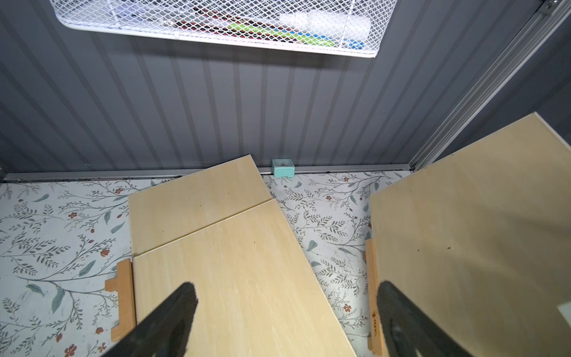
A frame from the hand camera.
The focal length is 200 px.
Of the point at column 146, row 76 and the point at column 348, row 255, the more remote from the camera is the point at column 348, row 255.
The point at column 49, row 210 and the point at column 295, row 137 sit about 588 millimeters from each other.
From the viewpoint of this photo, the point at column 409, row 38 is 393 millimeters away.
Comparing the point at column 106, row 333 and the point at column 331, row 111, the smaller distance from the camera belongs to the point at column 106, row 333.
